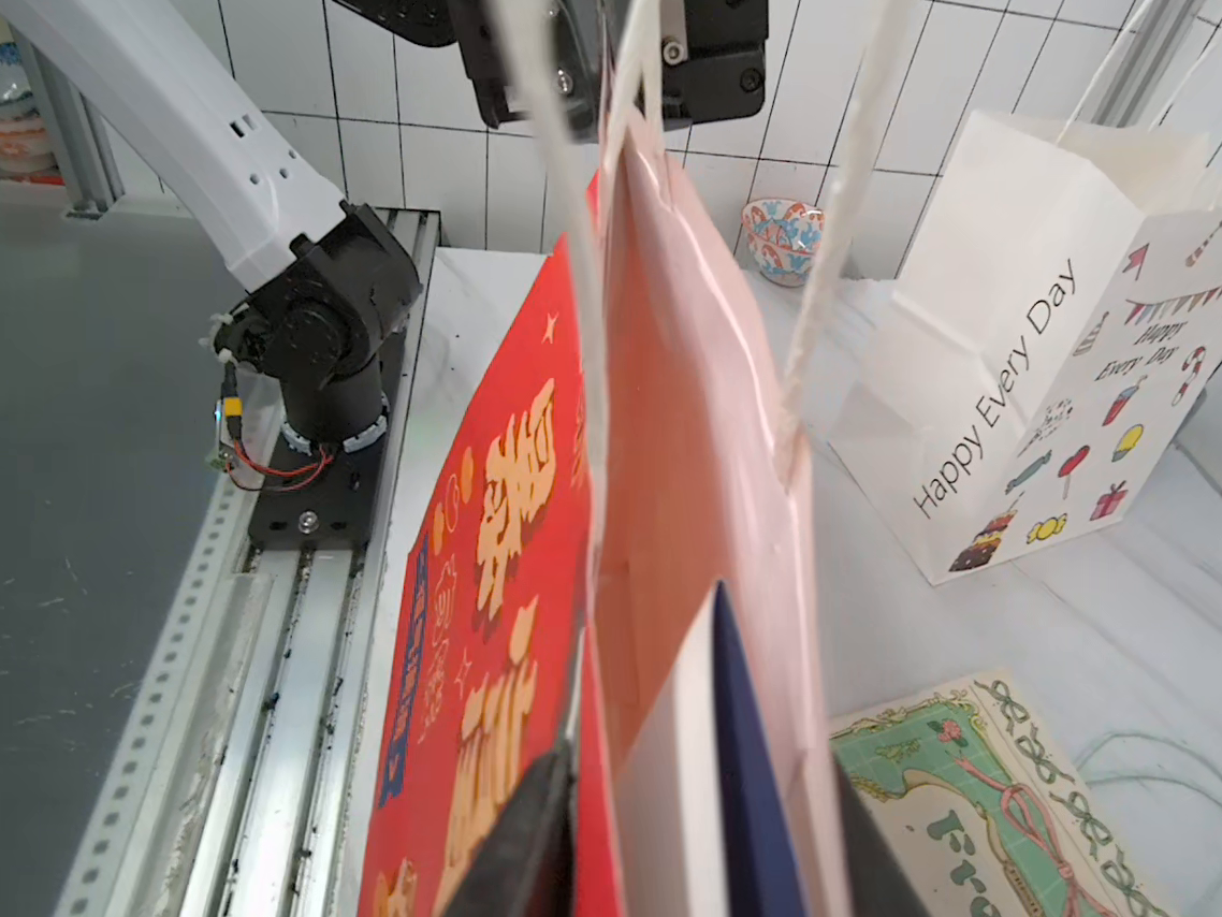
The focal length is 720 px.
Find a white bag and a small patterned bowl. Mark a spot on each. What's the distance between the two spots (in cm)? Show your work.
White bag: at (1065, 317), depth ~ 39.9 cm
Small patterned bowl: at (780, 223), depth ~ 76.9 cm
Gap across the image ~ 16.0 cm
Depth gap = 76.9 - 39.9 = 37.0 cm
Total distance = sqrt(gap across the image**2 + depth gap**2) = sqrt(16.0**2 + 37.0**2) = 40.3 cm
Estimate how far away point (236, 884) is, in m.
0.319
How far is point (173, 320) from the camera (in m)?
0.561
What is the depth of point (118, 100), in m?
0.363
